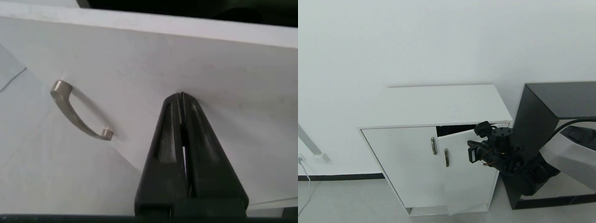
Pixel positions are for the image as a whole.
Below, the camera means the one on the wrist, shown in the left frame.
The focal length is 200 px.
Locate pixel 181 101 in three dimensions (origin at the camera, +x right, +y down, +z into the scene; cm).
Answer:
(2.4, -0.7, 15.0)

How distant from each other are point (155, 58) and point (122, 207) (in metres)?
0.742

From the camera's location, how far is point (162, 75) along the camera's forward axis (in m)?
0.157

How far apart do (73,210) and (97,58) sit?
31.26 inches

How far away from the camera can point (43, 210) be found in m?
0.839

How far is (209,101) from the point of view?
0.516ft

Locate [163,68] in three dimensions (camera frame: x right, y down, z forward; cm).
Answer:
(1.1, -3.1, 14.7)

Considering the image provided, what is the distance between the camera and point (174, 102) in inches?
5.88

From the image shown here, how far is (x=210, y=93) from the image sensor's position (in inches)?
5.86

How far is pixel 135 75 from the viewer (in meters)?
0.174

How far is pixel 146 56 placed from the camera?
144 mm

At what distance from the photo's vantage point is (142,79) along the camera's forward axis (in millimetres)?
174

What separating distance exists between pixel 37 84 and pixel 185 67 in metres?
1.189

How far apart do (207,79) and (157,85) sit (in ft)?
0.155

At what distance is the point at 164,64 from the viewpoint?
144 millimetres

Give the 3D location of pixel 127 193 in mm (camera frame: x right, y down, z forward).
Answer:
(-80, 311, 781)
